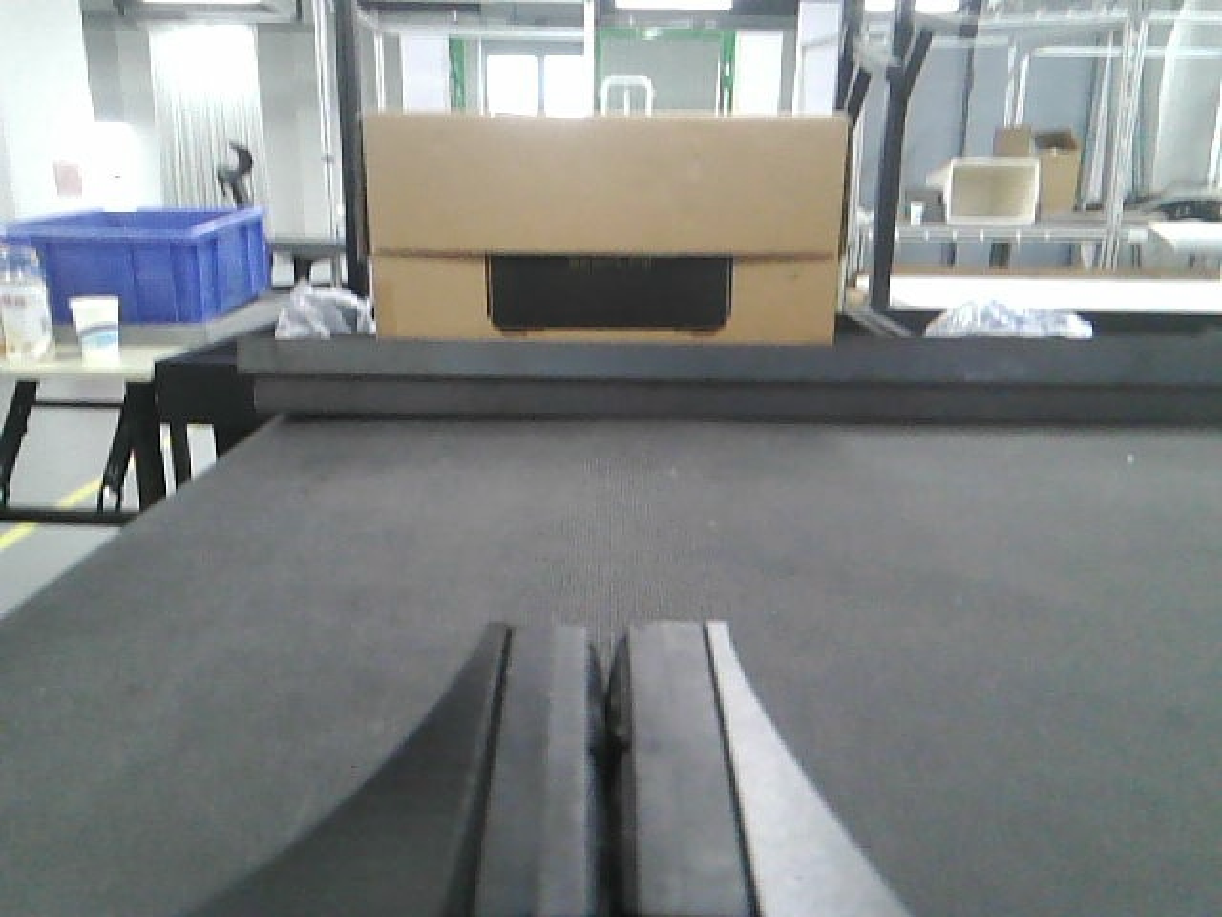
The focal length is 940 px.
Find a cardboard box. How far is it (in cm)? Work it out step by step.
Pixel: (506, 220)
Edges: (606, 340), (607, 120)
Size in pixels = sqrt((607 - 606)^2 + (340 - 120)^2) = 220 px
Physical size ≈ 20.7 cm
Distance = focal length * physical size / size in pixels = 940 * 20.7 / 220 = 88.4 cm
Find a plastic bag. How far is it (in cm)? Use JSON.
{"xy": [319, 314], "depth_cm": 139.9}
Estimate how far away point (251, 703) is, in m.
0.442
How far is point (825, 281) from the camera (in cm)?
94.3
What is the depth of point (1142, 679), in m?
0.470
